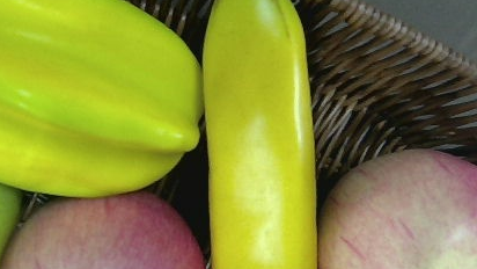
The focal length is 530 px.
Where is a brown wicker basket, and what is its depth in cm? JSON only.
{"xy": [390, 88], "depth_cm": 22.1}
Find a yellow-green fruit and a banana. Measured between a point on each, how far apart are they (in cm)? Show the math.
Yellow-green fruit: at (51, 85), depth ≈ 16.0 cm
Banana: at (257, 82), depth ≈ 17.4 cm
Offset in the image plane ≈ 6.3 cm
Depth offset = 17.4 - 16.0 = 1.4 cm
Distance = √(offset in the image plane² + depth offset²) = √(6.3² + 1.4²) = 6.5 cm
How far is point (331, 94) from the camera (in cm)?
23.4
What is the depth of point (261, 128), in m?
0.176
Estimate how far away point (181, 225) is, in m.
0.205
